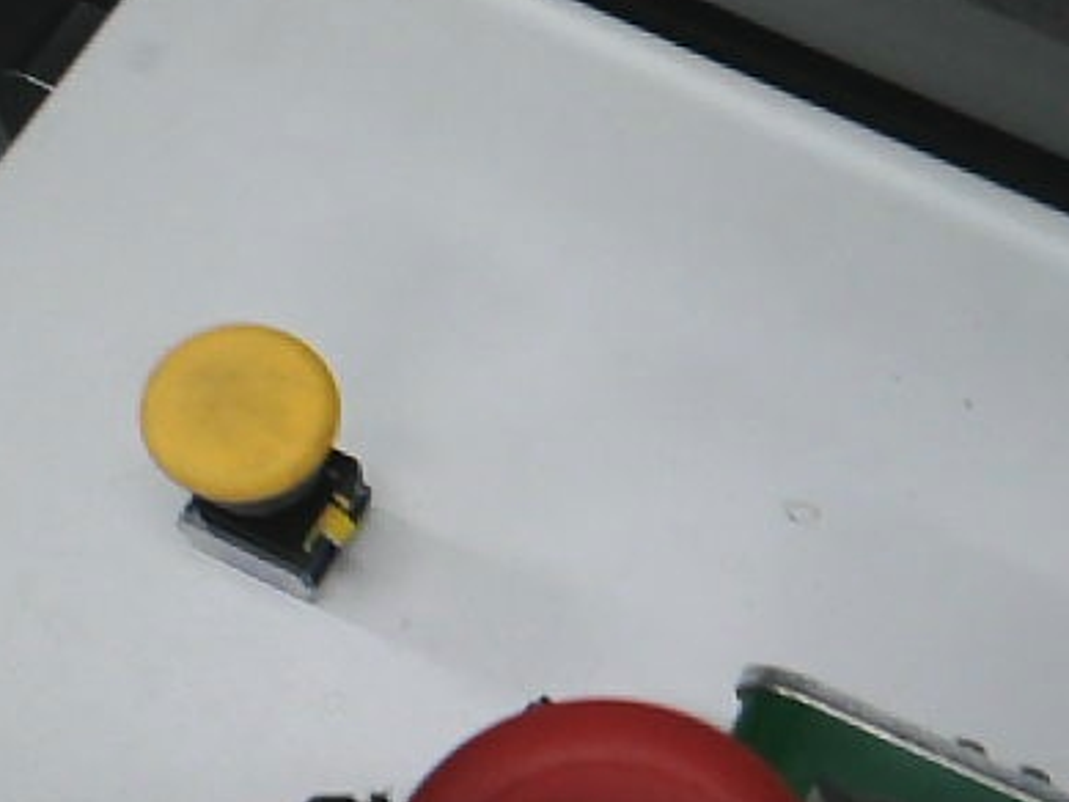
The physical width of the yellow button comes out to 4cm.
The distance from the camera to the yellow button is 26cm.
